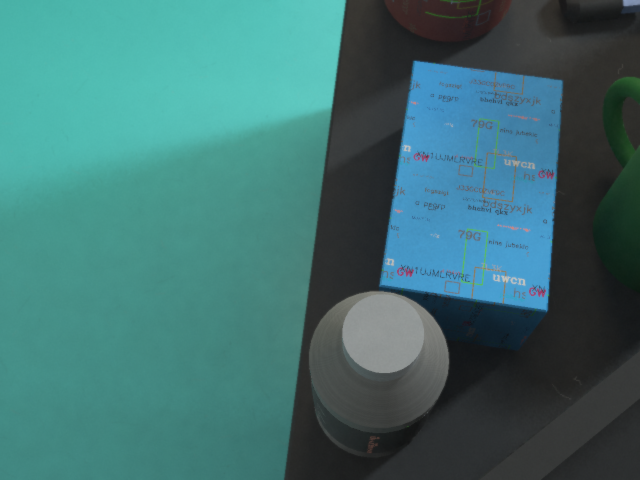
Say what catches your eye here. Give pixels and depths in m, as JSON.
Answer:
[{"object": "bottle", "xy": [376, 372], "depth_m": 0.301}]

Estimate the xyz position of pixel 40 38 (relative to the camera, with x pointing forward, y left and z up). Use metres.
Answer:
(1.350, 0.451, 0.325)

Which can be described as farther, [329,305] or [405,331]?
[329,305]

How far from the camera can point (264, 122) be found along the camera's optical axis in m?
1.282

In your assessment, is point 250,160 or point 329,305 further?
point 250,160

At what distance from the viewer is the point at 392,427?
0.330 meters

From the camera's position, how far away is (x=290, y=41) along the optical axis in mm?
1339

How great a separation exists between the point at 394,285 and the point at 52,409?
871 mm

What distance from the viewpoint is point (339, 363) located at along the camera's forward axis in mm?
322

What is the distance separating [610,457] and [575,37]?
24.3 centimetres

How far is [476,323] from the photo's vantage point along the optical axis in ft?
1.289

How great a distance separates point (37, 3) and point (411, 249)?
3.903 feet

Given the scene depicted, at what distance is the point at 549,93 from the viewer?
1.326ft

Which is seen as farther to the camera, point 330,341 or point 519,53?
point 519,53

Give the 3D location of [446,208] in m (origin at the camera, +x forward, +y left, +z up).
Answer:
(0.382, -0.058, 0.014)

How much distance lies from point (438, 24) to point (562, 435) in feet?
0.873

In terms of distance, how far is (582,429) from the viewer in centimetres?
28.8

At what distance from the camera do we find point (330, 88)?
51.31 inches
